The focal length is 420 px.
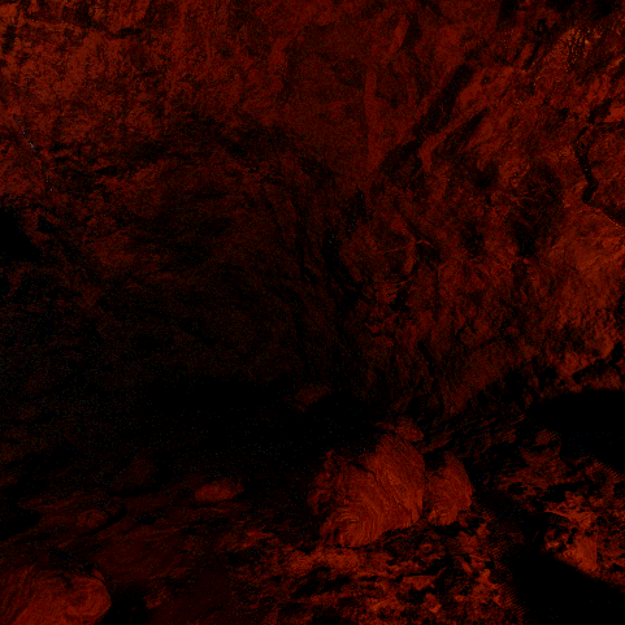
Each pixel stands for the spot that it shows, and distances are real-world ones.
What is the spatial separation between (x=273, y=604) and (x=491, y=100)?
6.29ft

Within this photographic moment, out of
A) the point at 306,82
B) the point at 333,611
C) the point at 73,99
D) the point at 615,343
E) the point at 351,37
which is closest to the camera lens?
the point at 333,611

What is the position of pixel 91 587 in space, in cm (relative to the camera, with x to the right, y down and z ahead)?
(-45, 57, 90)

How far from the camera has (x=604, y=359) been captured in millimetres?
1552

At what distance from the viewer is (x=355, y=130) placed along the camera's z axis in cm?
193

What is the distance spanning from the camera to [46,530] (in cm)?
140

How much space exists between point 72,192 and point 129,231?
355mm

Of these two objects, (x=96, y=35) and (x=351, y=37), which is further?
(x=96, y=35)

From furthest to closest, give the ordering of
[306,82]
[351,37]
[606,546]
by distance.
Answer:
[306,82]
[351,37]
[606,546]

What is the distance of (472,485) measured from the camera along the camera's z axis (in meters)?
1.44

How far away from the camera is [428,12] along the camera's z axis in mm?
1684

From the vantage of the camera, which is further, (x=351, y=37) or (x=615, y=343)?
(x=351, y=37)

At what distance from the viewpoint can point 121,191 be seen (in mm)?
2245

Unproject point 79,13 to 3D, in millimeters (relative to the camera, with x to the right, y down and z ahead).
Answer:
(-1059, -1373, 1936)

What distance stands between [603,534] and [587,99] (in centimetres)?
153

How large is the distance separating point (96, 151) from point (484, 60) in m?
1.92

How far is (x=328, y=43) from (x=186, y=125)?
31.0 inches

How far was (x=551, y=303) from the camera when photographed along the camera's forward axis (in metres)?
1.66

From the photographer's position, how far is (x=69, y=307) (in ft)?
9.06

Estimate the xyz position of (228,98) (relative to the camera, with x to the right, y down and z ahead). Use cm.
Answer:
(-41, -106, 206)

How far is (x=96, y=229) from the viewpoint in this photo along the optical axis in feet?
7.74

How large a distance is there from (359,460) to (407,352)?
89 centimetres

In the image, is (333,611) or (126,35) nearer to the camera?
(333,611)
